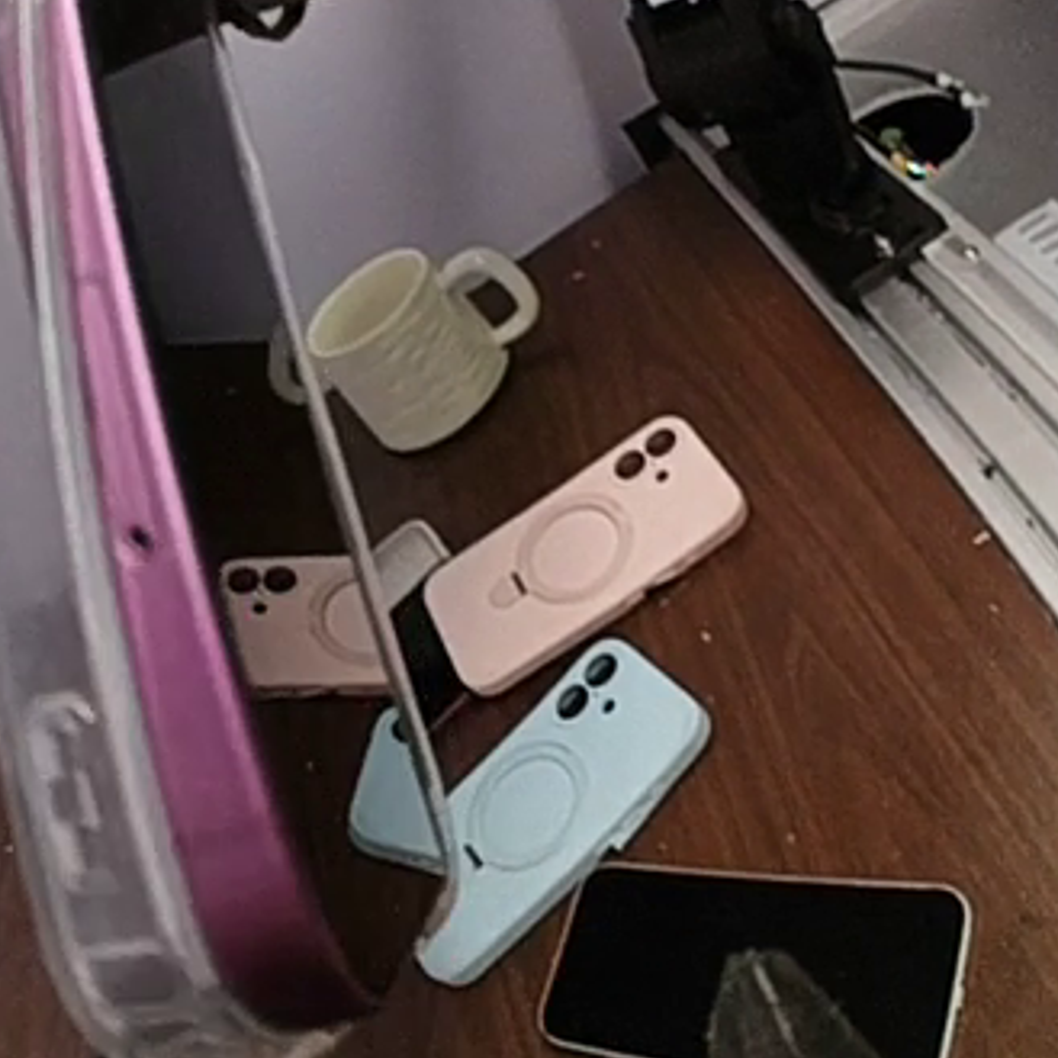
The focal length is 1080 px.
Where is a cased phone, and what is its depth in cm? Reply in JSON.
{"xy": [619, 529], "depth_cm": 48.6}
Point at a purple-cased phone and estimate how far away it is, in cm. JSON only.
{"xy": [188, 943], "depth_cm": 5.8}
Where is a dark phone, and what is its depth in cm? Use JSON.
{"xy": [647, 947], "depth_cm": 34.8}
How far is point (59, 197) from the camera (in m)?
0.07
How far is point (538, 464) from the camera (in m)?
0.58
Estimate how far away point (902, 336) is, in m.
0.48
